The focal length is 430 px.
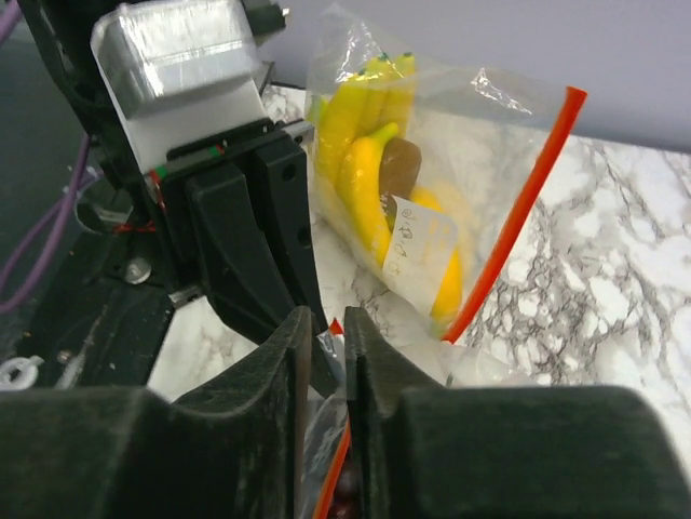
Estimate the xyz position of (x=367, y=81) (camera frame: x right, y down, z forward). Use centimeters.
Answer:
(1.6, -14.6, 34.5)

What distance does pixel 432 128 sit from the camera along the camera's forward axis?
1.197ft

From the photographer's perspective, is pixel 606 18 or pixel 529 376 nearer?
pixel 529 376

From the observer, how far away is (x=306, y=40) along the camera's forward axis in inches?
23.34

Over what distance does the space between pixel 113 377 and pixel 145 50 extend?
0.344 metres

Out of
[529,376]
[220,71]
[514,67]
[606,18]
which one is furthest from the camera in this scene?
[514,67]

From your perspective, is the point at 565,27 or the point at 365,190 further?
the point at 565,27

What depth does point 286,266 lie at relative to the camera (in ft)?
0.658

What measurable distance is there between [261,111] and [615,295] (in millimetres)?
450

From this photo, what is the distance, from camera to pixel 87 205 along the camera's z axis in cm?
47.5

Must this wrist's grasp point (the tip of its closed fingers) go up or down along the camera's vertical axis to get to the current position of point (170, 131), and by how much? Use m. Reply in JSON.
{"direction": "up", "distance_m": 0.069}

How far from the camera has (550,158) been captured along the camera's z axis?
25.9cm

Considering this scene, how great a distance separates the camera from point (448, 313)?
0.372m

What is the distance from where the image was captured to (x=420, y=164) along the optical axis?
406mm

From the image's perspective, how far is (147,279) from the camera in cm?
43.0

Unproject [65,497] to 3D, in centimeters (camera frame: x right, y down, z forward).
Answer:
(-2.0, 1.7, 3.0)

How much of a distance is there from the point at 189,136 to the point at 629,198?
57.3 centimetres

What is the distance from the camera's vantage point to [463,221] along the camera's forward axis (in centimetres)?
33.6

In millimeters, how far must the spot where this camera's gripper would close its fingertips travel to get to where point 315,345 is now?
61

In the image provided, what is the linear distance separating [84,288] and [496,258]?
15.37 inches

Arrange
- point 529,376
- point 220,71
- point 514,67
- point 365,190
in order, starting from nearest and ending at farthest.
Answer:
point 220,71 < point 365,190 < point 529,376 < point 514,67

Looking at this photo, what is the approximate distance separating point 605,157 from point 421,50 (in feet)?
0.964

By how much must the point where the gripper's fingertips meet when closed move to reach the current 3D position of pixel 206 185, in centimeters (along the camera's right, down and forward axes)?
(-4.7, -4.7, 1.3)

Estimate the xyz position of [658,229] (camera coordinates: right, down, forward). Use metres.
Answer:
(0.387, -0.039, 0.523)

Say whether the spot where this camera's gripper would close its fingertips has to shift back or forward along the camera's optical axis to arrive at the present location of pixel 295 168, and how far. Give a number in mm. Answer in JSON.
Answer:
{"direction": "forward", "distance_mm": 34}

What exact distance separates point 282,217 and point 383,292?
0.895ft

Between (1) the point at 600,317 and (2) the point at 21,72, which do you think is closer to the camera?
(1) the point at 600,317
